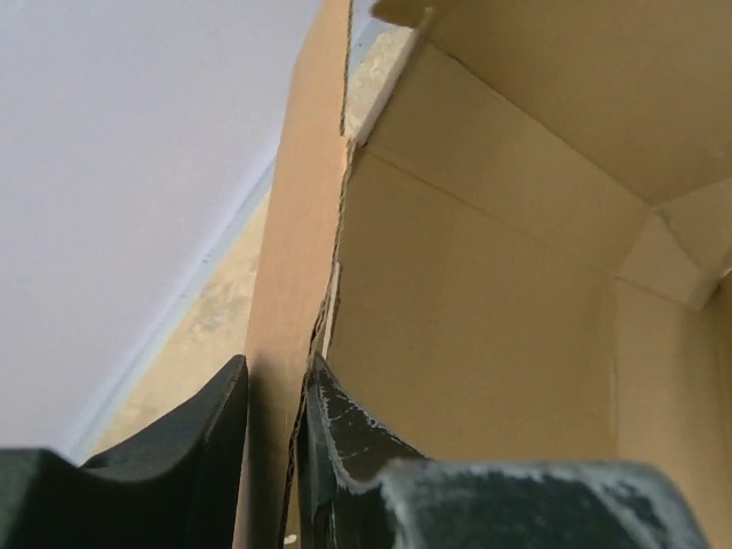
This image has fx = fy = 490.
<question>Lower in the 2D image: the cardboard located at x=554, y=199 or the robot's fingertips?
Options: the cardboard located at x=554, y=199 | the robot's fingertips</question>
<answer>the robot's fingertips</answer>
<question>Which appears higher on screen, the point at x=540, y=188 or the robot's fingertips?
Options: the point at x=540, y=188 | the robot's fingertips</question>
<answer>the point at x=540, y=188</answer>
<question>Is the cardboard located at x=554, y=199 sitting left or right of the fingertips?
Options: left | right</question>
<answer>right</answer>
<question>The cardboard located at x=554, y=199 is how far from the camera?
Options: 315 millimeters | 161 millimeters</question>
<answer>315 millimeters</answer>
